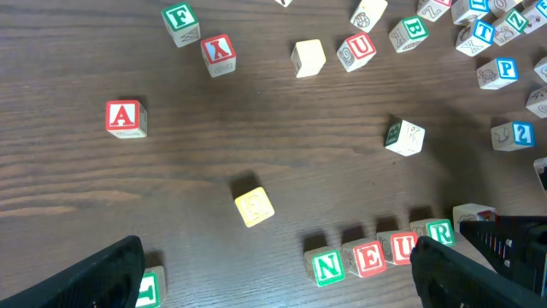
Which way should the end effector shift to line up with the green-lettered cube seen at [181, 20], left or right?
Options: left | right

left

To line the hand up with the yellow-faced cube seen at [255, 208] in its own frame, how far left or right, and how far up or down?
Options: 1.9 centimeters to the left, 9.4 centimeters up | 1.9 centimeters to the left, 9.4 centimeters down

1.9 centimeters to the left, 9.4 centimeters down

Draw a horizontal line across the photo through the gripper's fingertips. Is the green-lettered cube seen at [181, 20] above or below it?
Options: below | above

above

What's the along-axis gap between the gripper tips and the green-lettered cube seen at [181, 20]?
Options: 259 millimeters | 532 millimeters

259 millimeters

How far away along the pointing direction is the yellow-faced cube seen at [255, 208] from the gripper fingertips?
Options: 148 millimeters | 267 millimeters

148 millimeters

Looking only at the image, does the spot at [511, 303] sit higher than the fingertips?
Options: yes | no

no

